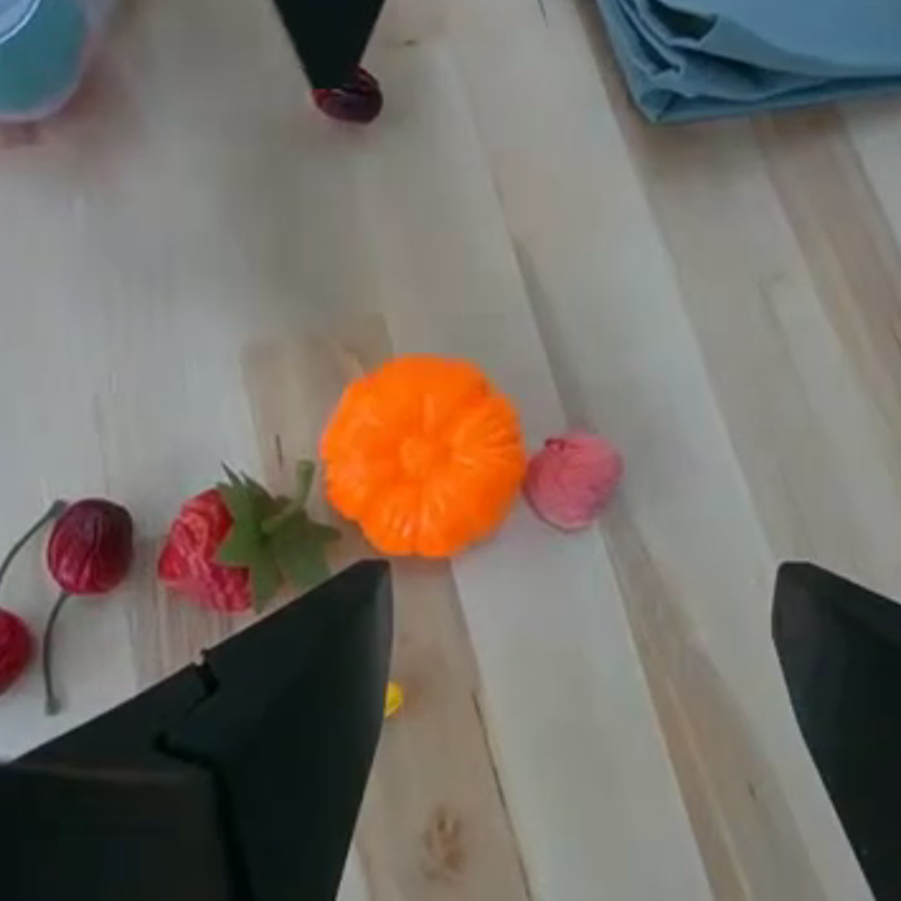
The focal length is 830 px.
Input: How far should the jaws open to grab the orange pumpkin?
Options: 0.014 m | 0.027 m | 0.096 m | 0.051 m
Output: 0.051 m
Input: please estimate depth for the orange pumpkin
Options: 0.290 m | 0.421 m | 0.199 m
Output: 0.199 m
